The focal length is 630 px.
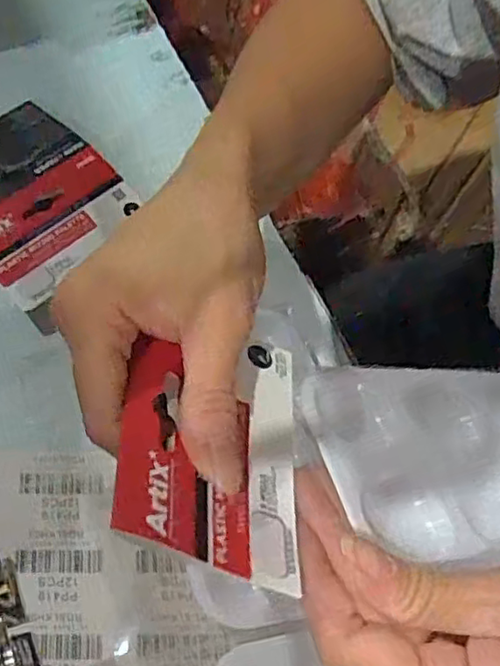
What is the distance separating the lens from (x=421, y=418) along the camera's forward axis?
260 millimetres

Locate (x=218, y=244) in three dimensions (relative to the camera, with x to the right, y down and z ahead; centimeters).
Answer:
(-1.3, -2.8, 21.5)

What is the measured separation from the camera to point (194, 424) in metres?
0.194

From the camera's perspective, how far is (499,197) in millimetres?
323

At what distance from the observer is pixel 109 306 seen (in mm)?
195

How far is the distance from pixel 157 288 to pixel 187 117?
12.02 inches

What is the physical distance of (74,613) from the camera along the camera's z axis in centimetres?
27.4

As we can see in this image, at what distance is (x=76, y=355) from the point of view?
198 millimetres

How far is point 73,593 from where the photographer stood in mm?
278

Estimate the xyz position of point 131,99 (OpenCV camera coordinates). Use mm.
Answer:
(-89, -162, 461)

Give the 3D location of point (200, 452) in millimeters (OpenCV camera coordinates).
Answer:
(-17, 38, 193)

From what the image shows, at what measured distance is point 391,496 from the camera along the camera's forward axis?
22.7 cm

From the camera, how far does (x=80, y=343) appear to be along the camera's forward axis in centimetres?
19.7

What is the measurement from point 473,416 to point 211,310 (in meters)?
0.127
